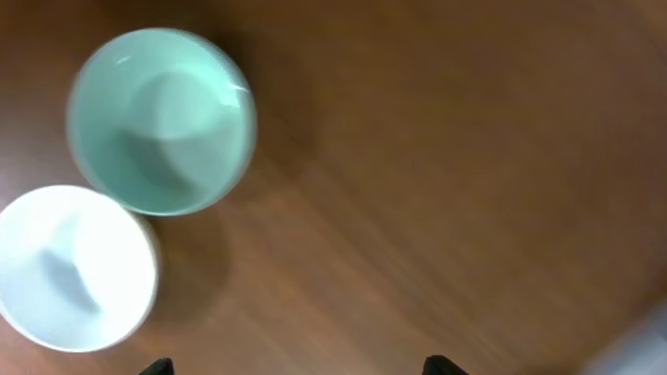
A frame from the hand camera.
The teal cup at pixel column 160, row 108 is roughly 127 mm across.
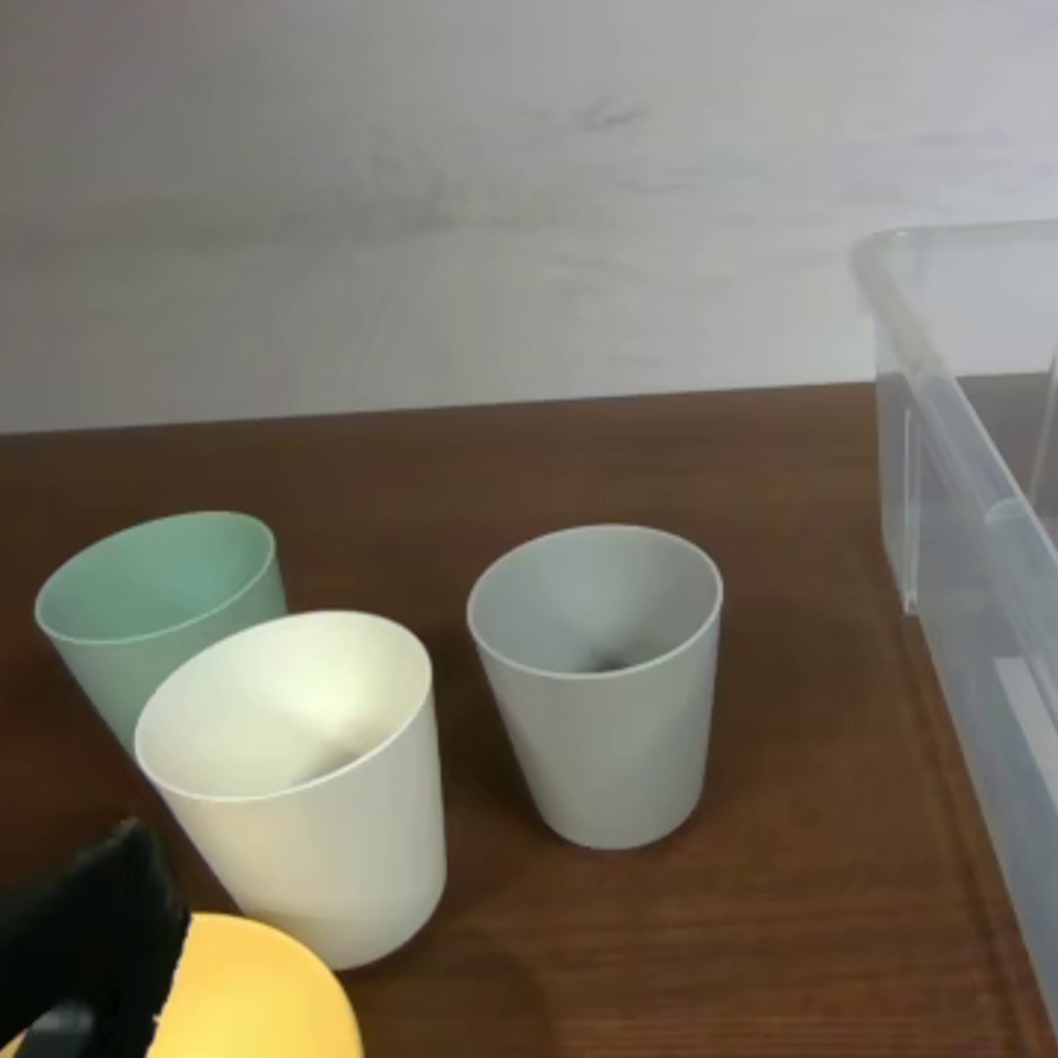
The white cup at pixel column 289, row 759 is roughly 67 mm across.
